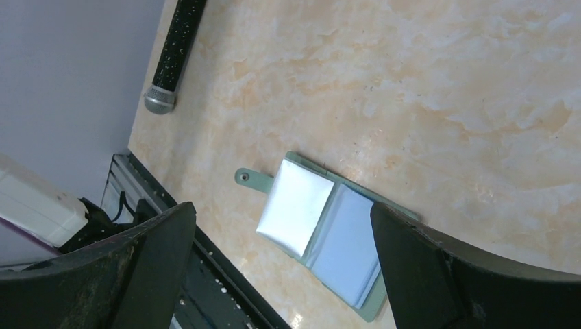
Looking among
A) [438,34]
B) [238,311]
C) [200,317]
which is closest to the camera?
[438,34]

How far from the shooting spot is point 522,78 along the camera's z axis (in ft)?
0.68

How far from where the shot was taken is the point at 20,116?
57.2cm

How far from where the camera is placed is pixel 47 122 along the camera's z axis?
605mm

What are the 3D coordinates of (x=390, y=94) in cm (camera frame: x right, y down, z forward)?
(9.1, -6.6, 27.1)

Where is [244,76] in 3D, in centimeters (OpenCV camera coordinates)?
(-6.4, -12.5, 41.2)

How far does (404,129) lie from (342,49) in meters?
0.11

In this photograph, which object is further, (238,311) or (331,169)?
(238,311)

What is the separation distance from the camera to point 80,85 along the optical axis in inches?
24.33

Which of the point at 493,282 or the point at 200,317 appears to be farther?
the point at 200,317

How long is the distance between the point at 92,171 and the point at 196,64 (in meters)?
0.42

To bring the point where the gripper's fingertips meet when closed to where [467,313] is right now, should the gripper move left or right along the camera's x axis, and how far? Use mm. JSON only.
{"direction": "right", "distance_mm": 46}

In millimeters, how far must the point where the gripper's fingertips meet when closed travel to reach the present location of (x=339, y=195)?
148

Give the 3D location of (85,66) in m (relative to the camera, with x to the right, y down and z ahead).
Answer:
(-0.428, -0.208, 0.610)

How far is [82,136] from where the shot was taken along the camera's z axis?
0.66 metres

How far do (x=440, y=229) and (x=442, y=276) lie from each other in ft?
0.56

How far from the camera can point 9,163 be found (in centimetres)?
34.7

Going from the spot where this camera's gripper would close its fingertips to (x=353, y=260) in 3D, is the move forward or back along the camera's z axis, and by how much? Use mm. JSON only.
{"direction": "forward", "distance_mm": 121}

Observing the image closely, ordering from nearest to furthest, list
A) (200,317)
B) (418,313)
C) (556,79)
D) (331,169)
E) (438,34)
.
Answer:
(418,313) → (556,79) → (438,34) → (331,169) → (200,317)

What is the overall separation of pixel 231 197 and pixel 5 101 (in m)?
0.50

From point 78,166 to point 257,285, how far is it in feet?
1.86

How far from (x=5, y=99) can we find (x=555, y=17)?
31.29 inches

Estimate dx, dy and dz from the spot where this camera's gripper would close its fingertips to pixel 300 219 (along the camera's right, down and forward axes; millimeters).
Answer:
(14, 34, 158)

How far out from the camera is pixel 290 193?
0.31 metres

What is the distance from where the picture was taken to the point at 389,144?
0.27m

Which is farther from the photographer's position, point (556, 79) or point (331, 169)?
point (331, 169)

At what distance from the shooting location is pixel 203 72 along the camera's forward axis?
1.589 feet
